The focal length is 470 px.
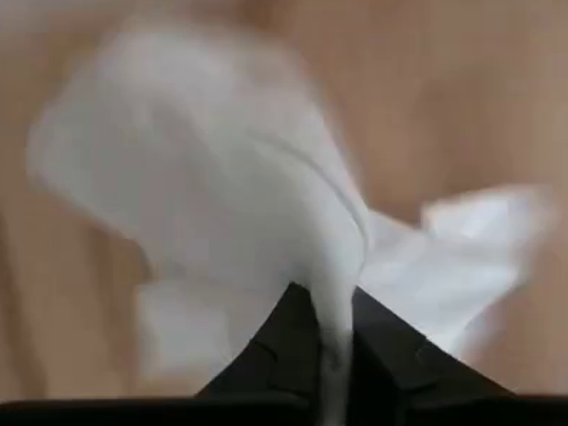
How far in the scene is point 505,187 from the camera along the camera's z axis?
0.787 feet

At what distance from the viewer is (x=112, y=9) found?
8.77 inches

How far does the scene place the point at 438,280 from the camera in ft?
0.772

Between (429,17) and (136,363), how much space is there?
22.8cm

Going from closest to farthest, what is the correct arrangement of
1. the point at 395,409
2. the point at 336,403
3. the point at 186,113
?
the point at 395,409, the point at 336,403, the point at 186,113

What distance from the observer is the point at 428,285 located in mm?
234

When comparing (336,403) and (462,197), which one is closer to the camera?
(336,403)

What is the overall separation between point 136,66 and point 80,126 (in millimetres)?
40

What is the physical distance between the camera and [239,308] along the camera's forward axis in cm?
22.1

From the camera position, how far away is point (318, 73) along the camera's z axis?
0.757 feet

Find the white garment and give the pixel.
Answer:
(235, 179)

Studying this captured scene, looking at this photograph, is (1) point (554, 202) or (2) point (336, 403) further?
(1) point (554, 202)

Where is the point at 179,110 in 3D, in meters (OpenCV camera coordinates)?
(-0.047, -0.046, 0.208)

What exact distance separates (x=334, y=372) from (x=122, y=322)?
17.2cm

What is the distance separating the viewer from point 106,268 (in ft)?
0.755

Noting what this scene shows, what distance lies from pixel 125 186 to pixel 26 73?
0.239ft

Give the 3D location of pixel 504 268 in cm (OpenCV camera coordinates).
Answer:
(11.4, 2.9, 24.1)

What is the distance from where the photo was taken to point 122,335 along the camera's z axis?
23.3 centimetres
